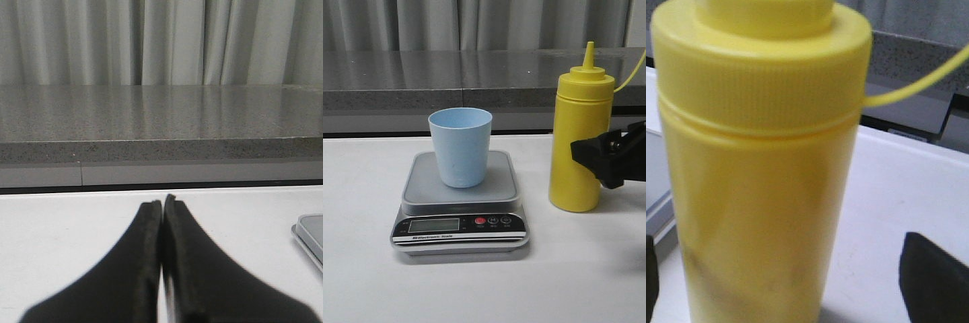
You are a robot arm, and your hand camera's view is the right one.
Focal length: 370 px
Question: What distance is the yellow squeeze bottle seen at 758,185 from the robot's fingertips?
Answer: 32mm

